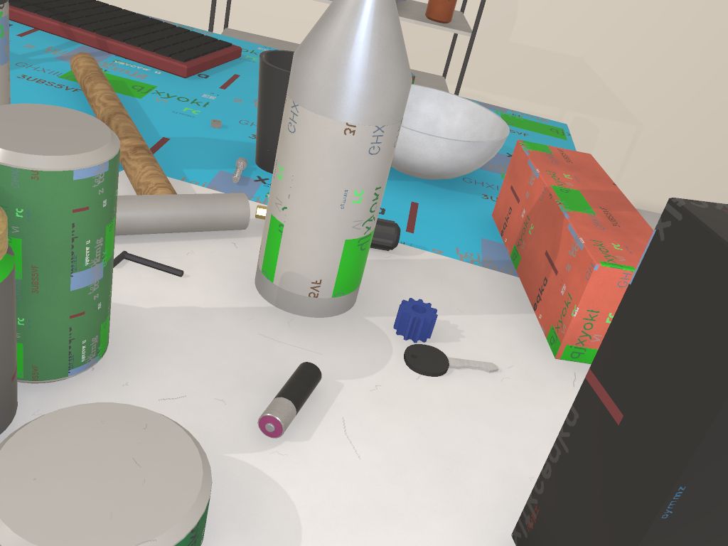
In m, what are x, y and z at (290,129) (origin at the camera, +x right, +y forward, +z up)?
(-0.041, 0.421, 0.081)

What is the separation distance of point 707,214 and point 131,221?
0.358 m

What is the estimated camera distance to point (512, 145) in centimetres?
85.8

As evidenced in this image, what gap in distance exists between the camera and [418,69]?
2.885m

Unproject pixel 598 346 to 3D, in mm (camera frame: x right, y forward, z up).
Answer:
(152, 485, -48)

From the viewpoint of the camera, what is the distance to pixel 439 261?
1.872ft

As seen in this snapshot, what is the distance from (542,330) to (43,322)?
0.320 m

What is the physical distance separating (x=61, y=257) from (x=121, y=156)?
256mm

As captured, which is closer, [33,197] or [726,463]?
[726,463]

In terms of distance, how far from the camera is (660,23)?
110.03 inches

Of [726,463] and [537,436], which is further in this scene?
[537,436]

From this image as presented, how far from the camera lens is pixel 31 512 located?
0.866 feet

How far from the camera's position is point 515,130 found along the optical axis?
909mm

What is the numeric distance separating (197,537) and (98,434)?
58 millimetres

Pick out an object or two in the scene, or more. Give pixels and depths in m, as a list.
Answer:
- battery [289, 400]: 0.376 m
- hex key [147, 263]: 0.475 m

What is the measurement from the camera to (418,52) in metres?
2.852

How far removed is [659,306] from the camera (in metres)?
0.263

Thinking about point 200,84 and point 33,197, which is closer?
point 33,197
